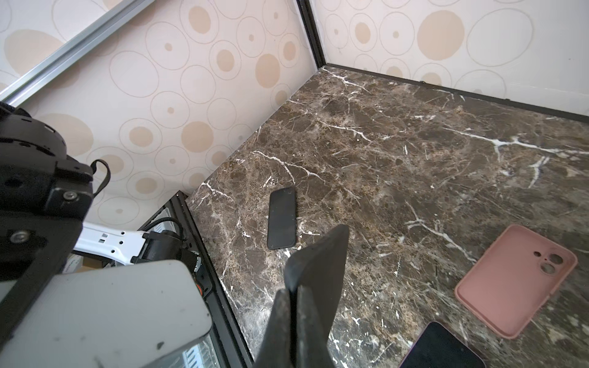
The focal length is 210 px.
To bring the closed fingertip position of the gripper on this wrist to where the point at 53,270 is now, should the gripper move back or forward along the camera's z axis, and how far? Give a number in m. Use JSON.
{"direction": "forward", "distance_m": 0.022}

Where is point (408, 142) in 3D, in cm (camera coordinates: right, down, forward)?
(26.9, -8.6, 48.4)

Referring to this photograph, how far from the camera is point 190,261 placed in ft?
1.642

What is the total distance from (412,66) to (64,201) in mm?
735

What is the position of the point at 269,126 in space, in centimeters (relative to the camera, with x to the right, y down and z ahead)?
(-9.1, -18.7, 74.2)

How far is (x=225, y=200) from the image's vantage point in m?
0.633

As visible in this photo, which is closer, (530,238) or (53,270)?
(53,270)

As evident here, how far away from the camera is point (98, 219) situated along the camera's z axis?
64.2 centimetres

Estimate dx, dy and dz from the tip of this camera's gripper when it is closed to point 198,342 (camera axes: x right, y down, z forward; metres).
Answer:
(-0.068, 0.059, 0.055)

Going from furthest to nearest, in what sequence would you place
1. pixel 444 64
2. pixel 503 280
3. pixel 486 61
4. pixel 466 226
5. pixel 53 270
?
pixel 444 64
pixel 486 61
pixel 466 226
pixel 503 280
pixel 53 270

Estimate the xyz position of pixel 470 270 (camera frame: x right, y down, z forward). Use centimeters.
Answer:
(27.1, 12.9, 31.7)

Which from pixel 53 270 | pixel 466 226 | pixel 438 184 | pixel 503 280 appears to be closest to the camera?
pixel 53 270

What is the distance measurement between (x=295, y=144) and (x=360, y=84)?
28.1 centimetres

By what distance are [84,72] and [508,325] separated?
3.020 feet

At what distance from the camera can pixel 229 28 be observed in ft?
2.049

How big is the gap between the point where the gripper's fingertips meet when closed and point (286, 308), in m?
0.018

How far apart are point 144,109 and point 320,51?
64.6 centimetres

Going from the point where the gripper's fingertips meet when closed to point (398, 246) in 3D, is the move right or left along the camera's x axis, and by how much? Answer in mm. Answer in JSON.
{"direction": "right", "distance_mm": 193}

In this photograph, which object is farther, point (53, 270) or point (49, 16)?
point (49, 16)

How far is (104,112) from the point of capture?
542 millimetres

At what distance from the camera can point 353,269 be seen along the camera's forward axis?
1.281 ft

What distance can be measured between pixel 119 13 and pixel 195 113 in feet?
0.871

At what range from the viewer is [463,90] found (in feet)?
1.720

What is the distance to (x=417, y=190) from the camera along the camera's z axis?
16.55 inches

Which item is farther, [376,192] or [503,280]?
[376,192]

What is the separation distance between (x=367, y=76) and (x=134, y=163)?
0.779 metres

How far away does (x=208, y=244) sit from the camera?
568 millimetres
